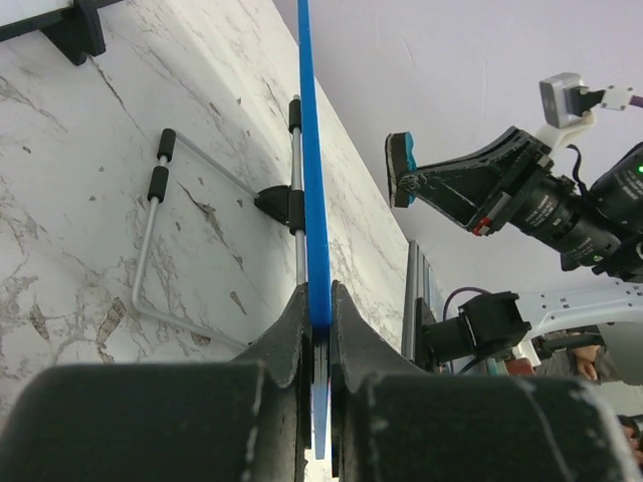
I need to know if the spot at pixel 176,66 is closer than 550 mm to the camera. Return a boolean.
True
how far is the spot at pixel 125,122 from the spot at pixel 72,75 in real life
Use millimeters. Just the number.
38
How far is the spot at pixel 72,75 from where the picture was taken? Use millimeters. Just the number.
243
